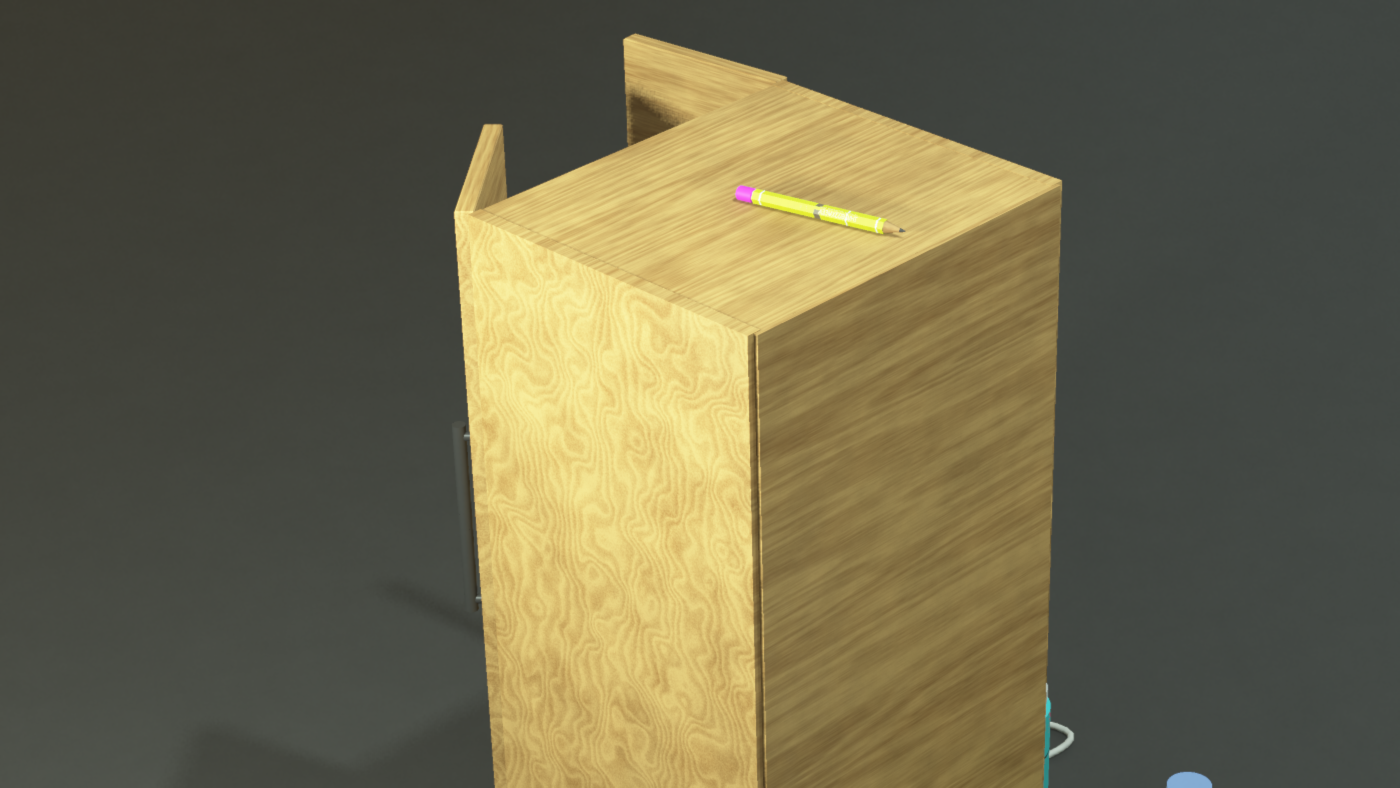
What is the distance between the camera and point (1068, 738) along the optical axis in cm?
276.4

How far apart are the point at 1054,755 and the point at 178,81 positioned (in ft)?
6.012

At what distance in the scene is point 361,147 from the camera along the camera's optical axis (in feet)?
12.863

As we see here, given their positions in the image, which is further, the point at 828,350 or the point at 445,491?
the point at 445,491

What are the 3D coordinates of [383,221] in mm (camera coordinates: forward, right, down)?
(3733, -372, -203)

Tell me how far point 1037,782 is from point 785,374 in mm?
547

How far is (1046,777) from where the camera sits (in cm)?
260.3

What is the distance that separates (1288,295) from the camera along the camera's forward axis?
11.495 feet

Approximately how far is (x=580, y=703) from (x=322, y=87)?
74.59 inches

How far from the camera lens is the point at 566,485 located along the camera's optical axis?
2.258 m

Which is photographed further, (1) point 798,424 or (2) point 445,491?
(2) point 445,491

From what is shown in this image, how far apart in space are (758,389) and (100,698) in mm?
1022

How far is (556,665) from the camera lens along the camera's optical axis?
2.350m

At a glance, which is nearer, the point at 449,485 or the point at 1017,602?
the point at 1017,602

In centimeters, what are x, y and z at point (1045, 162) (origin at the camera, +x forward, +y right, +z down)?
(382.8, 41.6, -27.9)

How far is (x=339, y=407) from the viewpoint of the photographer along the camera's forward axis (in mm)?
3337

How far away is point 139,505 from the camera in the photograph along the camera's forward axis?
3.169 m
